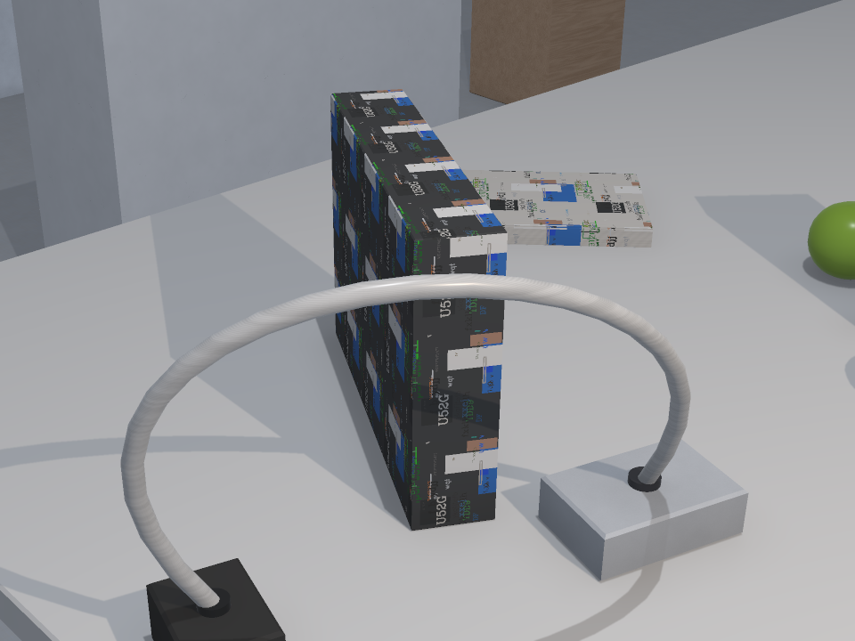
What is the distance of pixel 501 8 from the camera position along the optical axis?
3.831 m

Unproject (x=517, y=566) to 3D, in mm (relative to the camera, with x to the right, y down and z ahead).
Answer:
(54, 146, 771)

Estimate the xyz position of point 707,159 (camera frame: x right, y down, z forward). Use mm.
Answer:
(297, -170, 1380)

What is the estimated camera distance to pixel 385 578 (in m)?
0.760

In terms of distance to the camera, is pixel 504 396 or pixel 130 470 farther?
pixel 504 396

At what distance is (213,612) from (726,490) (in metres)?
0.317

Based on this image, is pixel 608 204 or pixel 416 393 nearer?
pixel 416 393

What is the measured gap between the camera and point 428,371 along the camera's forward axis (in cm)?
75.0

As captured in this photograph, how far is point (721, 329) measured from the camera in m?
1.040

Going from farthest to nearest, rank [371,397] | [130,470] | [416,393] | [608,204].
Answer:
[608,204] → [371,397] → [416,393] → [130,470]

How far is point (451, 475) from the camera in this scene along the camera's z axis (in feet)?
2.585

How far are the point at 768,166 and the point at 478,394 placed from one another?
2.343 ft

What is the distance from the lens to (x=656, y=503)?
77.3cm

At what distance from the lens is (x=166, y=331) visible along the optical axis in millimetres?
1026

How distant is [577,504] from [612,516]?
0.023 m

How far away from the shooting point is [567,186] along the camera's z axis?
125.9 centimetres

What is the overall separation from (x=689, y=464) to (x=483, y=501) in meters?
0.131

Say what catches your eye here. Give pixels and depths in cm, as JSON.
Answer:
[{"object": "box", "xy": [426, 344], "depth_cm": 74.1}]
